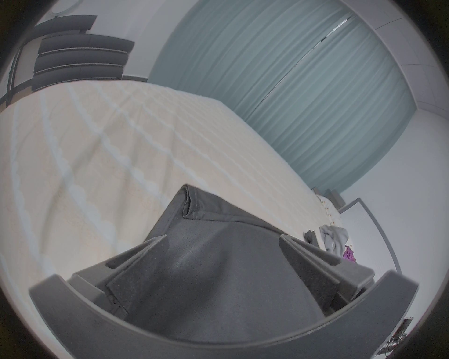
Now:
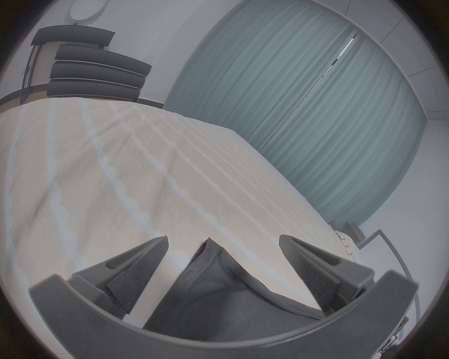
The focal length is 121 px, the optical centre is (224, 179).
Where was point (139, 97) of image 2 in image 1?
[123, 74]
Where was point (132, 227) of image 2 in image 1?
[163, 154]
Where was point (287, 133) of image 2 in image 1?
[273, 102]
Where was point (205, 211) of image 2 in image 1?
[203, 151]
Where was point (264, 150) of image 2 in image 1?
[250, 118]
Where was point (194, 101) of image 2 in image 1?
[180, 73]
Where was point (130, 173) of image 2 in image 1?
[153, 128]
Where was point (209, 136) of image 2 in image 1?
[199, 105]
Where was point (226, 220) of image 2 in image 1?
[217, 158]
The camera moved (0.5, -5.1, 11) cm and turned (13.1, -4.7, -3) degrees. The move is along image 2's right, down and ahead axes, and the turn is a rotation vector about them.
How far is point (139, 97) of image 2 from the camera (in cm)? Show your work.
Match in image 1: (123, 74)
Lens distortion: too large to triangulate
Depth by eye ≈ 134.0 cm
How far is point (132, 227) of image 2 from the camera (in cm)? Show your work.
Match in image 1: (163, 154)
Lens distortion: too large to triangulate
Depth by eye ≈ 10.1 cm
